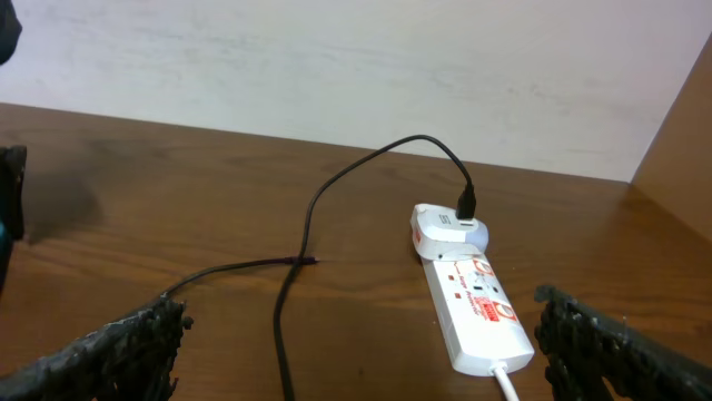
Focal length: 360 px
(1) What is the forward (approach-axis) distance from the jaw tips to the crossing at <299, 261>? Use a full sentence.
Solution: Moving straight along its axis, the tool tip reaches the level of the crossing at <299, 261> after 21.9 centimetres.
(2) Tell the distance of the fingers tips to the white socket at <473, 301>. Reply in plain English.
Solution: Straight-line range from the fingertips to the white socket at <473, 301>: 23.1 centimetres.
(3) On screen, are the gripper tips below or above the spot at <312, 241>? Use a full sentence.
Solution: In the image, the gripper tips are below the spot at <312, 241>.
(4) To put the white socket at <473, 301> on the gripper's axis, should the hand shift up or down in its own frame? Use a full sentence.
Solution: To aim directly at the white socket at <473, 301>, the end effector must shift, in its own frame, down.
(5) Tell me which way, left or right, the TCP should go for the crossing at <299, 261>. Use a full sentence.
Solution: To bring the tool in line with the crossing at <299, 261>, nudge it left.
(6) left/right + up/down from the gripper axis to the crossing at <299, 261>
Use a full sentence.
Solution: The sideways and vertical offset from the gripper's axis to the crossing at <299, 261> is 5.2 centimetres left and 12.8 centimetres down.
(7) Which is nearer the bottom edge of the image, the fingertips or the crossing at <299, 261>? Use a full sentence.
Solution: The fingertips are closer to the bottom edge than the crossing at <299, 261>.
